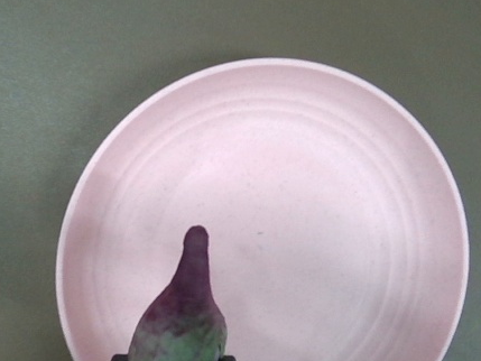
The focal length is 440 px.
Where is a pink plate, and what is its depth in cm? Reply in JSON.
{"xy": [322, 192], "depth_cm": 22.5}
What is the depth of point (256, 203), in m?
0.220
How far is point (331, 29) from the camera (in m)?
0.220
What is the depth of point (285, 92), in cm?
20.5
